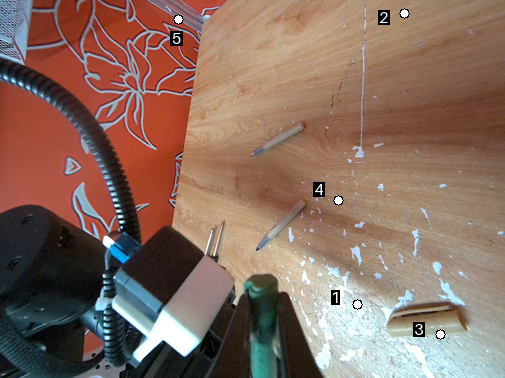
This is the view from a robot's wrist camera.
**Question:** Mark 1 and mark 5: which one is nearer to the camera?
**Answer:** mark 1

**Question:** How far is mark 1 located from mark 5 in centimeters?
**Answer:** 82.8 cm

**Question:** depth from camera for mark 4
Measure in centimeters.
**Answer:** 25.4 cm

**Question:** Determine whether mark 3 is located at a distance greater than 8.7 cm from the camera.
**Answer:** yes

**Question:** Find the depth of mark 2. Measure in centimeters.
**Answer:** 21.1 cm

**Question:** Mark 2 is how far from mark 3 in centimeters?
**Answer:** 29.2 cm

